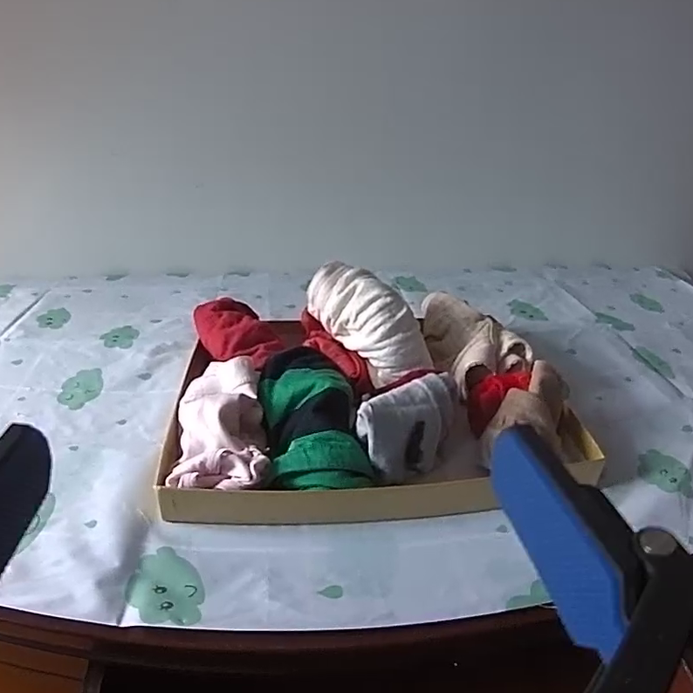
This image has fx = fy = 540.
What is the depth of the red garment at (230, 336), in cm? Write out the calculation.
True span: about 5.3 cm
Endpoints: (210, 354), (256, 315)
Apparent span = sqrt((256 - 210)^2 + (354 - 315)^2) = 60 px
Depth = focal length * true span / apparent span = 540 * 5.3 / 60 = 47.7 cm
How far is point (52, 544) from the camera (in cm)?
28.8
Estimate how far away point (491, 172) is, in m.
0.722
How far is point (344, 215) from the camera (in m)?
0.748
